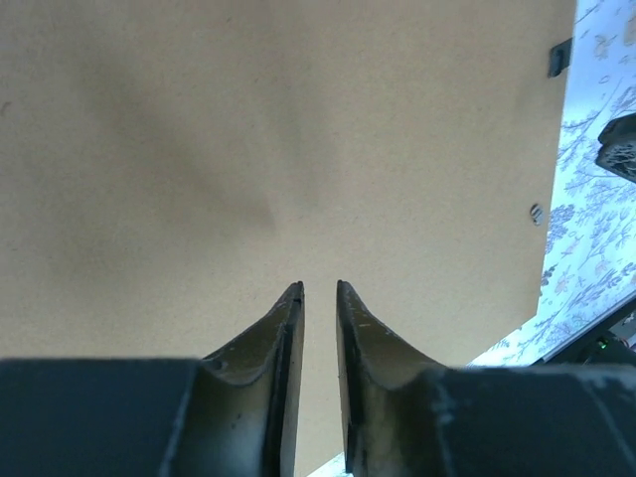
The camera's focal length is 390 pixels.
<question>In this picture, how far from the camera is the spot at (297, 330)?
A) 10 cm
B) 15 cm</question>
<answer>A</answer>
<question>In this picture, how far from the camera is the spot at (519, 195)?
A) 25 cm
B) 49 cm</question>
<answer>A</answer>
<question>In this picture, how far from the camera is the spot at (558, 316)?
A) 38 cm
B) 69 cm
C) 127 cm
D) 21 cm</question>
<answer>A</answer>
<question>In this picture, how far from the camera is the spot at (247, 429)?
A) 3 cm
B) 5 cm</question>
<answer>B</answer>
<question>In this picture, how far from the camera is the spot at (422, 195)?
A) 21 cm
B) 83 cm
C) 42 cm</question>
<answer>A</answer>
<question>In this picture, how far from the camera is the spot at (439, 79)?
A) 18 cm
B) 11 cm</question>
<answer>A</answer>
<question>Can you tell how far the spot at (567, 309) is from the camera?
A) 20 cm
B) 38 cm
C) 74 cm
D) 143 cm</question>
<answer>B</answer>
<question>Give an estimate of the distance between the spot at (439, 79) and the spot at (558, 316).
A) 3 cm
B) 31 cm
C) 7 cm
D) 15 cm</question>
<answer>B</answer>
